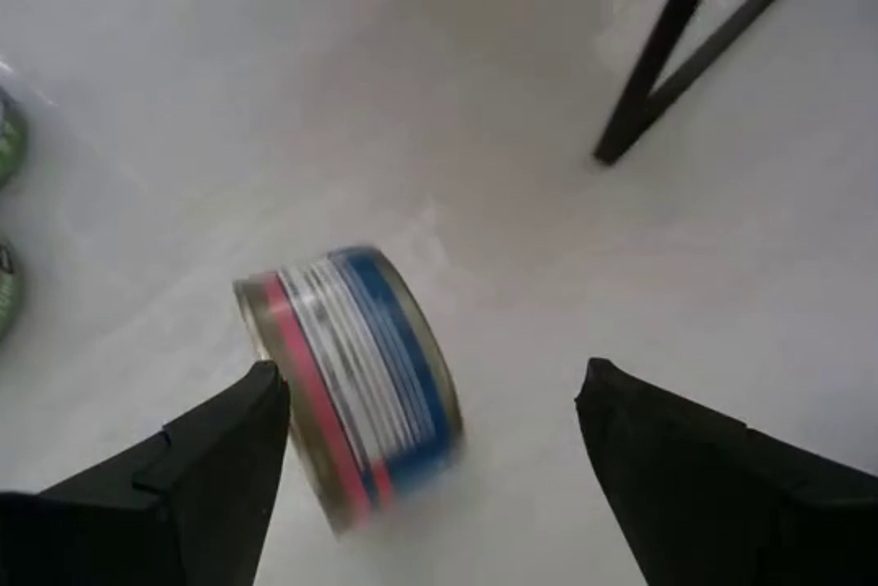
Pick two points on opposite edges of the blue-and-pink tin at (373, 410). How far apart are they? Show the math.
True size ≈ 6.8 cm
Opposite edges: (312, 262), (406, 491)
Size in pixels = sqrt((406 - 312)^2 + (491 - 262)^2) = 248 px
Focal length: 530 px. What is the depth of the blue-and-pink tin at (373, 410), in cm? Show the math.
Distance from the camera = focal length * true size / size in pixels = 530 * 6.8 / 248 = 14.5 cm
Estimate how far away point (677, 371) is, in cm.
21.9
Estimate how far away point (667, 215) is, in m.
0.245
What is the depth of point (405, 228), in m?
0.245
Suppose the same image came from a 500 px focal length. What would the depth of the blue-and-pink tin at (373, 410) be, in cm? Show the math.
Distance from the camera = focal length * true size / size in pixels = 500 * 6.8 / 248 = 13.7 cm
